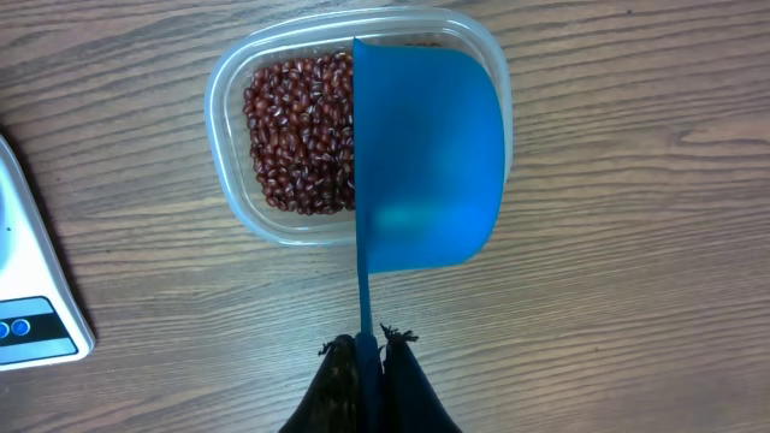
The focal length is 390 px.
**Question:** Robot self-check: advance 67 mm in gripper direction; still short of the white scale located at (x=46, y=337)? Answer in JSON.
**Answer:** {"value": true}

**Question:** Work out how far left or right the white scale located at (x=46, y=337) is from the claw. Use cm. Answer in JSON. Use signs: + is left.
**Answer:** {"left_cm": 24.7}

